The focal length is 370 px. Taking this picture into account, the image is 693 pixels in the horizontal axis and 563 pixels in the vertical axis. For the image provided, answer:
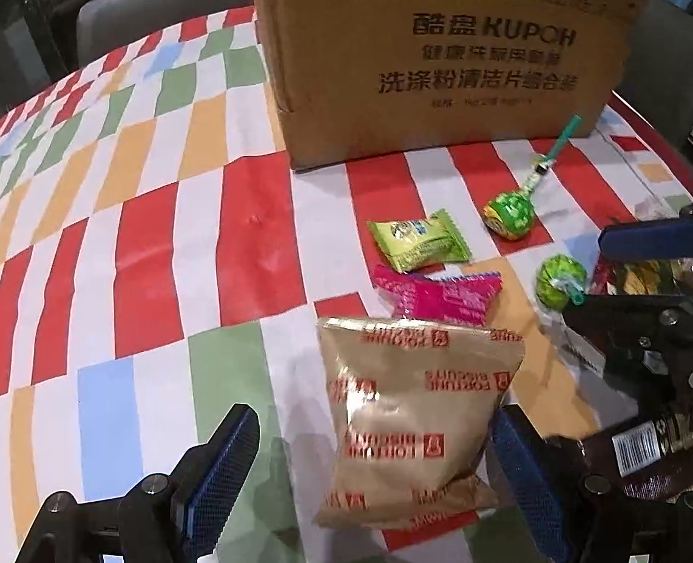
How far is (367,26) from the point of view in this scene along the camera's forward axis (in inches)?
5.69

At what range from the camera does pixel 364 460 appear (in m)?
0.096

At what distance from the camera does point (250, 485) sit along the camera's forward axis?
129mm

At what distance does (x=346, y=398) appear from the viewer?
0.342 ft

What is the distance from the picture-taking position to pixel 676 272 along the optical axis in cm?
14.5

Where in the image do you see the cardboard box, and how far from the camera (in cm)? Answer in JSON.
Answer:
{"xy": [441, 39], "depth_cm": 15.5}

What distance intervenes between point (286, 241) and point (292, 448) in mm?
102

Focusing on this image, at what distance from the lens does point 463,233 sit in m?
0.188

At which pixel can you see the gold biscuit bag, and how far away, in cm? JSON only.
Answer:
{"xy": [411, 421], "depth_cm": 9.9}

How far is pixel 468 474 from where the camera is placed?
9.8 centimetres

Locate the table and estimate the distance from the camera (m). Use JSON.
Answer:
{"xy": [150, 239], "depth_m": 0.201}

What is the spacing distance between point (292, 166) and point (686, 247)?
0.208 m

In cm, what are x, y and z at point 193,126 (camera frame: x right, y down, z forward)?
(-12.3, -12.5, 26.2)

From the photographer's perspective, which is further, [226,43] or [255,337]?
[226,43]

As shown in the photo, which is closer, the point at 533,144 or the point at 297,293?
the point at 297,293

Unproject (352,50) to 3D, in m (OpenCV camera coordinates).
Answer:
(0.001, -0.111, 0.154)

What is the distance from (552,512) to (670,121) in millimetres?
717

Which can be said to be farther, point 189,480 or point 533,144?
point 533,144

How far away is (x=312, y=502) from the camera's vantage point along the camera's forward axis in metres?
0.125
